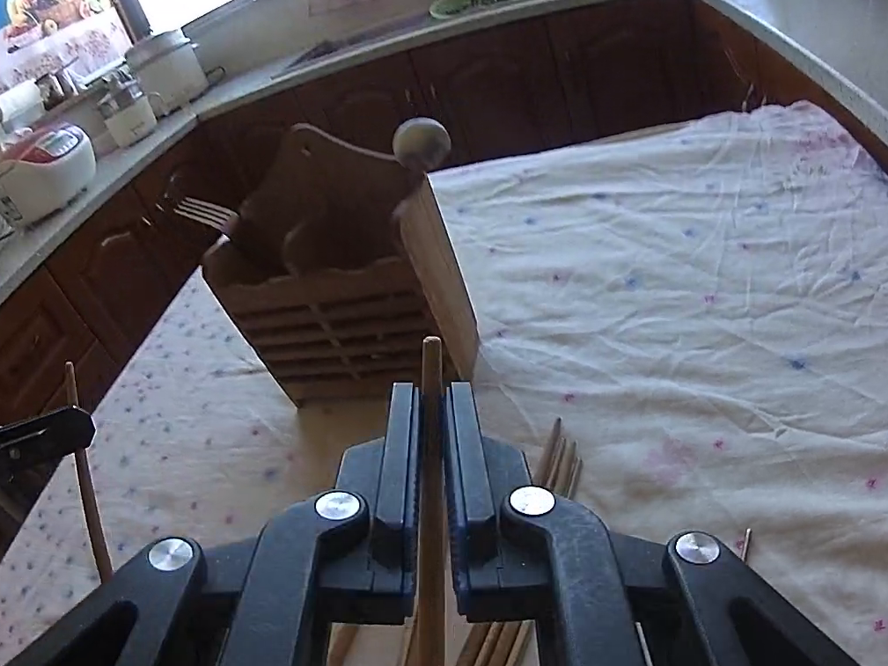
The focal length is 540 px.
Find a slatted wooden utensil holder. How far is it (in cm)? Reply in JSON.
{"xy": [336, 268], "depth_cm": 32.2}
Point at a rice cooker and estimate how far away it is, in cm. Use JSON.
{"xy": [43, 169], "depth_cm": 110.2}
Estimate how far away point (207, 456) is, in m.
0.38
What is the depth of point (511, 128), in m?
1.39
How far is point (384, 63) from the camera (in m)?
1.36
